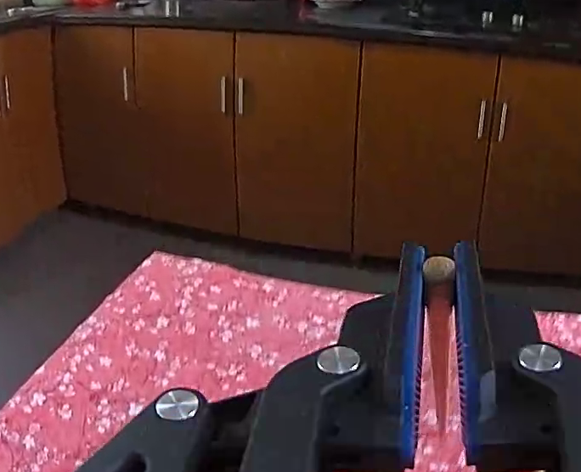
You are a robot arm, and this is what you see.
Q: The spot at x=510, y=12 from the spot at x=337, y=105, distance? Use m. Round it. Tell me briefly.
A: The estimated distance from the spot at x=337, y=105 to the spot at x=510, y=12 is 0.6 meters.
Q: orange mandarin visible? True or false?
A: false
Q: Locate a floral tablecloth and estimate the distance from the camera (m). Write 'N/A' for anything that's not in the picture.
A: x=145, y=338, 0.4 meters
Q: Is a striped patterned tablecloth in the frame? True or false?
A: false
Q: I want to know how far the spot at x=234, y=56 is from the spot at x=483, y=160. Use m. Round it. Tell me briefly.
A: The spot at x=483, y=160 lies at a distance from the spot at x=234, y=56 of about 0.7 meters.
